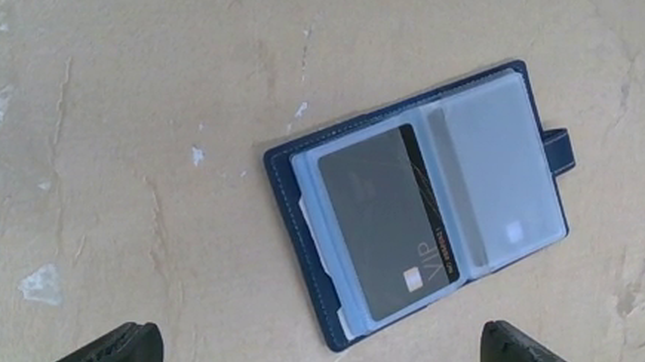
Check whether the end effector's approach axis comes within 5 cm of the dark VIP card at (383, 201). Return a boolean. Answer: false
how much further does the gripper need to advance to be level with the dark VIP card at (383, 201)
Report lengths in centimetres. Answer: ~13.8 cm
